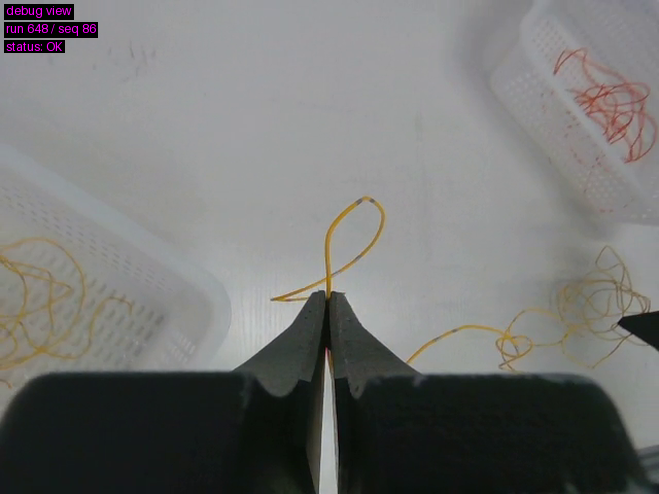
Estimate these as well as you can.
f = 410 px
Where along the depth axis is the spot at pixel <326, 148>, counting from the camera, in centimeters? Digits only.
45.6
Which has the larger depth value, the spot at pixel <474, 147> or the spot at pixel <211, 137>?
spot at pixel <474, 147>
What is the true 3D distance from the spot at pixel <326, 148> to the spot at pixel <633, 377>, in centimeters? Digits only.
53.8
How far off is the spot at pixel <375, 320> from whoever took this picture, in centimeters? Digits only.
44.7
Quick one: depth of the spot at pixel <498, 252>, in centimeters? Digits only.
50.9
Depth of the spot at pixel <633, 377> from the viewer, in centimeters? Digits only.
55.3
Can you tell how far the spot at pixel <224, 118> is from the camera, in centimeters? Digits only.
42.4
